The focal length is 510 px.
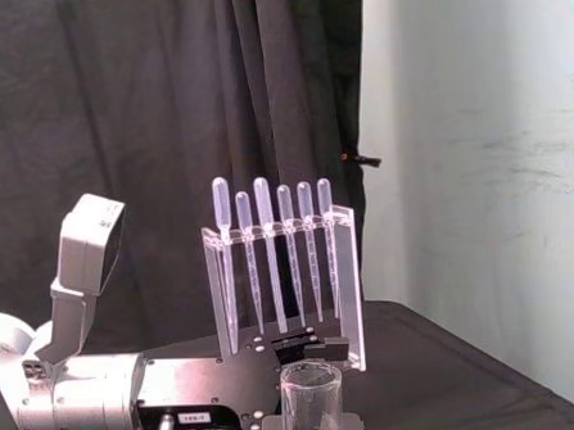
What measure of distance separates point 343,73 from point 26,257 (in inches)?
34.18

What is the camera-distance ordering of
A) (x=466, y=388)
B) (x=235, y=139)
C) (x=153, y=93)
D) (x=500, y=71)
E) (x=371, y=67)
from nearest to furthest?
(x=466, y=388), (x=500, y=71), (x=235, y=139), (x=153, y=93), (x=371, y=67)

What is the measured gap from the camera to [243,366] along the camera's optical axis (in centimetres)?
35.5

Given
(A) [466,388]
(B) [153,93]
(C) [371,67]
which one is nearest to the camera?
(A) [466,388]

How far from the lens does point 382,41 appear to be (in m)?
1.319

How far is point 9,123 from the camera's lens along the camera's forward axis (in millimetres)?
1145

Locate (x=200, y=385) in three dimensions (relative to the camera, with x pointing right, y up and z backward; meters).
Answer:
(-0.059, -0.118, -0.341)

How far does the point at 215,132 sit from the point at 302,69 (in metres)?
0.296

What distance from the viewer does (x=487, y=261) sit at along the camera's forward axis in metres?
1.032

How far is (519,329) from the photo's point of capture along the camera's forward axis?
0.965 metres

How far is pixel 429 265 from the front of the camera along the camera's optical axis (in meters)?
1.254

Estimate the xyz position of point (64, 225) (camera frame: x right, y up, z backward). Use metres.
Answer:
(-0.117, -0.006, -0.264)

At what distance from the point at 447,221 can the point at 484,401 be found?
696 mm

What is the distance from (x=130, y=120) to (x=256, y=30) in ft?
1.246

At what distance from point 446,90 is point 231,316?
76.5 cm

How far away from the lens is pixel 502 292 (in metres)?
1.000

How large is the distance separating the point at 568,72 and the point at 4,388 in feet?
2.730

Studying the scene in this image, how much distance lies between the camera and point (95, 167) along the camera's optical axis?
1.182 metres

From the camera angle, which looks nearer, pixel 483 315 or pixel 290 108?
pixel 290 108

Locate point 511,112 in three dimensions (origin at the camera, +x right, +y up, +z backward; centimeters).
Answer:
(39.5, 18.0, -90.6)

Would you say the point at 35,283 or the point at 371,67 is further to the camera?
the point at 371,67

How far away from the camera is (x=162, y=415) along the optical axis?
332 mm

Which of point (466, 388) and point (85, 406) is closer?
point (85, 406)
